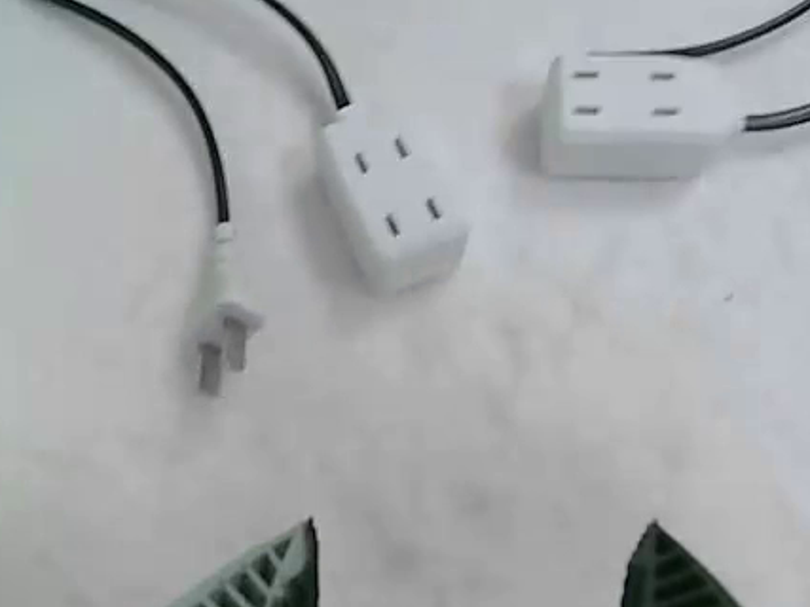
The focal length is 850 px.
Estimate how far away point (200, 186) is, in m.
0.26
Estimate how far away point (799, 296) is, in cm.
24.0
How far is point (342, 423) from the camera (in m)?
0.23
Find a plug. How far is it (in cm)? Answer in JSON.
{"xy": [621, 118], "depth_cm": 23.7}
